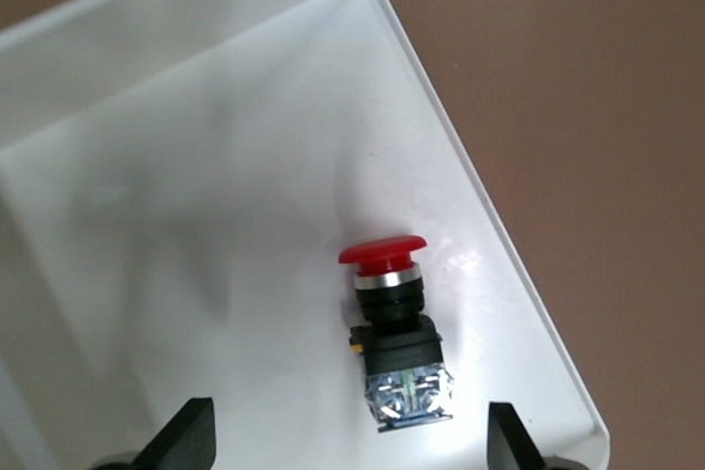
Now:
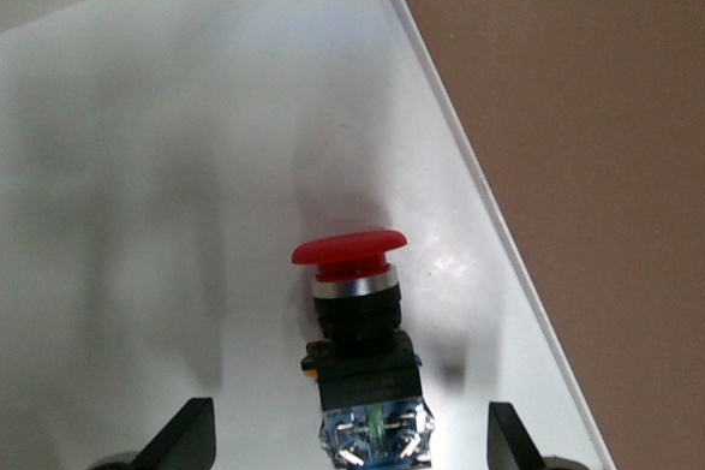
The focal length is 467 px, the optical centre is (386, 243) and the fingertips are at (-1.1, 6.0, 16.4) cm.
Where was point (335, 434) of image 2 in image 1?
[377, 394]
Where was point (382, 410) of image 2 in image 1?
[413, 374]
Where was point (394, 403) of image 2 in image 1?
[422, 368]
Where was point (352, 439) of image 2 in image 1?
[390, 397]
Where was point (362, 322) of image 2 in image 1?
[394, 306]
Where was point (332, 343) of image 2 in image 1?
[371, 325]
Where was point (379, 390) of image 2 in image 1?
[411, 359]
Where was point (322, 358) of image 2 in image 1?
[364, 337]
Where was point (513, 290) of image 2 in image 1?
[513, 281]
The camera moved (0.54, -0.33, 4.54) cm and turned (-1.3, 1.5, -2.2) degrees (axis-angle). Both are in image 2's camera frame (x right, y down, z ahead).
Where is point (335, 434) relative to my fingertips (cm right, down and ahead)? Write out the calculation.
Same point in image 1: (377, 394)
Lens distortion: small
Corrected for the turn = (377, 394) rotated by (1.3, -1.5, 2.2) degrees = (359, 382)
Shift in y = 382 - 434 = -52 px
Pixels from centre = 382 - 243 = 139 px
Depth = (focal length * move down - pixels from centre * move ahead) / shift = (467 * (-0.33) - 139 * 4.54) / (-52) = (-154.11 - 631.06) / (-52) = -785.17 / (-52) = 15.1 cm
Right of the camera = (x - centre x) * depth / focal length = (335 - 386) * 15.1 / 467 = -1.6 cm
Down from the camera = (y - centre y) * depth / focal length = (434 - 243) * 15.1 / 467 = 6.2 cm
Offset = (right, down, depth) - fingertips = (-1.6, 6.2, 15.1) - (-1.1, 6.0, 16.4) = (-0.5, 0.2, -1.3) cm
Between the fingers? yes
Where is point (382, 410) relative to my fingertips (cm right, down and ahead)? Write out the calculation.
Same point in image 1: (413, 374)
Lens distortion: small
Corrected for the turn = (413, 374) rotated by (1.3, -1.5, 2.2) degrees = (396, 363)
Shift in y = 363 - 410 = -47 px
Pixels from centre = 363 - 243 = 120 px
Depth = (focal length * move down - pixels from centre * move ahead) / shift = (467 * (-0.33) - 120 * 4.54) / (-47) = (-154.11 - 544.8) / (-47) = -698.91 / (-47) = 14.9 cm
Right of the camera = (x - centre x) * depth / focal length = (382 - 386) * 14.9 / 467 = -0.1 cm
Down from the camera = (y - centre y) * depth / focal length = (410 - 243) * 14.9 / 467 = 5.3 cm
Offset = (right, down, depth) - fingertips = (-0.1, 5.3, 14.9) - (-1.1, 6.0, 16.4) = (1.0, -0.7, -1.5) cm
Between the fingers? yes
